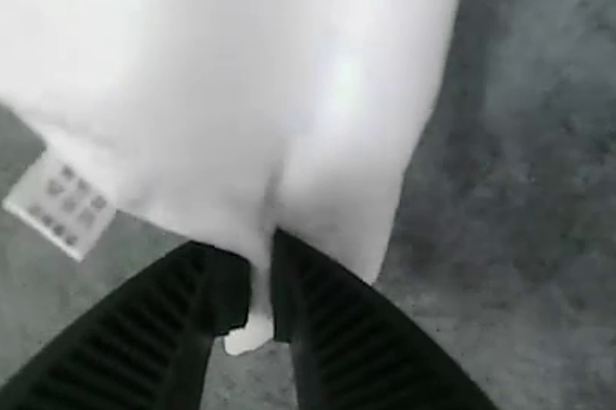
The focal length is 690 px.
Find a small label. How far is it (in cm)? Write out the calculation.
Location: (60, 205)
Opposite edges: (22, 176), (98, 237)
Apparent size = sqrt((98 - 22)**2 + (237 - 176)**2) = 97 px
Physical size ~ 1.8 cm
Depth = focal length * physical size / apparent size = 690 * 1.8 / 97 = 12.8 cm
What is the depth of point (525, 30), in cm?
10.0
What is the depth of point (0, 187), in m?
0.130
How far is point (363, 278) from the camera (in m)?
0.128
